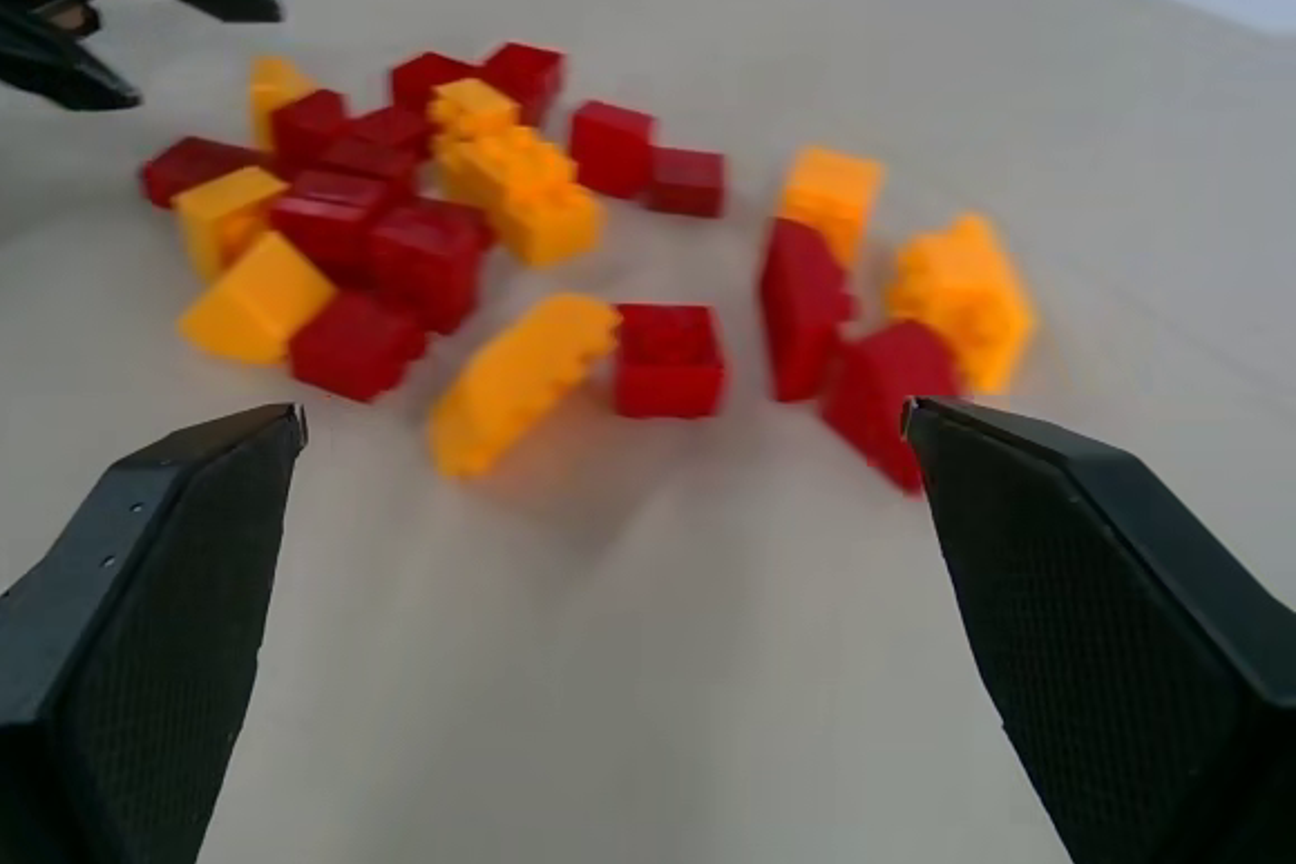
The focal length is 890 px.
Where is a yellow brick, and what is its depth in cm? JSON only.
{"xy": [532, 360], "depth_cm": 24.1}
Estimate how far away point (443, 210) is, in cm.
29.4
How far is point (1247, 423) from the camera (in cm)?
27.3
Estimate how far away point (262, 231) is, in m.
0.29
